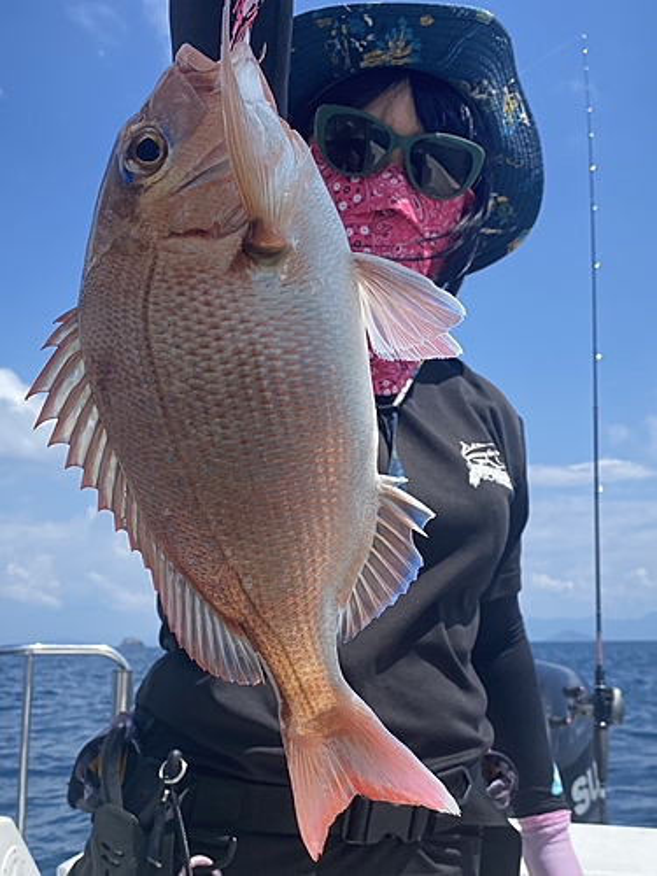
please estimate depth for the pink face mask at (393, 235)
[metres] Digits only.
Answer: 1.169
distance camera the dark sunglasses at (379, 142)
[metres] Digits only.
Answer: 1.165
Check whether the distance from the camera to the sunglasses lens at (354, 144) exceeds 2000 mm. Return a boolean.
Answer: false
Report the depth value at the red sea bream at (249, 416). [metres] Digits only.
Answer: 0.857
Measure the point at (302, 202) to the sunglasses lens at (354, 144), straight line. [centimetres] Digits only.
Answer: 31.3
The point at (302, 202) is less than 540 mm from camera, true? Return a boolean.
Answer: false
